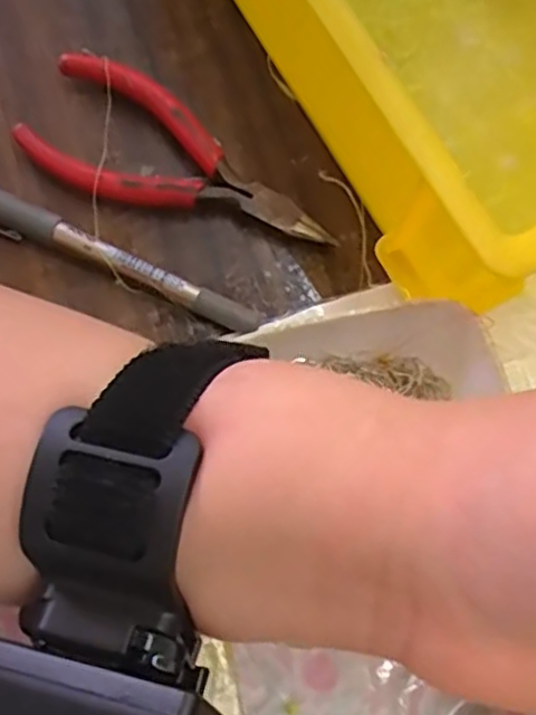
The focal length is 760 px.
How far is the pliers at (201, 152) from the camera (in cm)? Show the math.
Edge pixels: (12, 130), (334, 243)
Actual size across the view ≈ 12.5 cm
Size in the image = √((334 - 12)² + (243 - 130)²) = 341 px
Distance = focal length · actual size / size in the image = 760 · 12.5 / 341 = 27.9 cm
